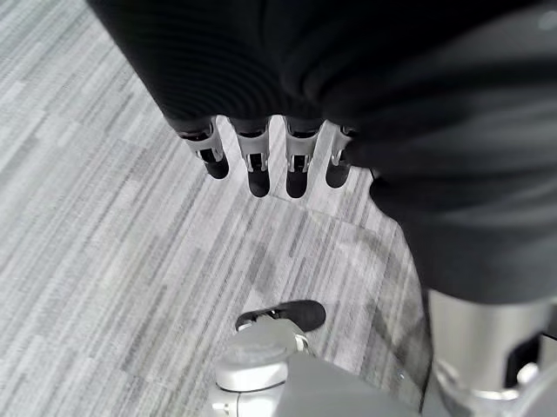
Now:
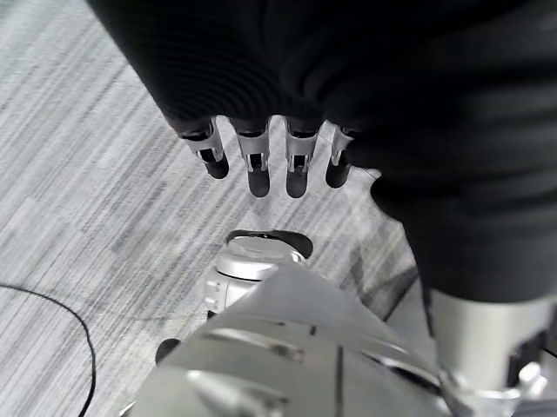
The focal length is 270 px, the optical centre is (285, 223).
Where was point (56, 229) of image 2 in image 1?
[63, 363]
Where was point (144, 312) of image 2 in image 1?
out of view
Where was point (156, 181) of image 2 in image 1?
[156, 286]
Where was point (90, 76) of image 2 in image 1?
[87, 209]
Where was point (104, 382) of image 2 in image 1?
out of view
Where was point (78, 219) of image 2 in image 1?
[85, 346]
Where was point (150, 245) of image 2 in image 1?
[159, 354]
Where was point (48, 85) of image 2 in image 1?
[49, 226]
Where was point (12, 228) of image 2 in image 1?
[20, 372]
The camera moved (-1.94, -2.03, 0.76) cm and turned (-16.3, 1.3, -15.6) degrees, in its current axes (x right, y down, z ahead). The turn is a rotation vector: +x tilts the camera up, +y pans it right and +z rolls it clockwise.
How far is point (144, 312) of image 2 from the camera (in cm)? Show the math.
Same point in image 1: out of view, so can't triangulate
Estimated depth: about 54.6 cm
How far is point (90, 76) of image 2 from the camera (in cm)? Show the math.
Same point in image 1: (87, 209)
Lens distortion: small
With the camera's turn undone = (87, 209) rotated by (16.3, -1.3, 15.6) degrees = (82, 67)
Parallax in y = 67 - 76 = -9 px, too small to triangulate
Estimated depth: about 51.5 cm
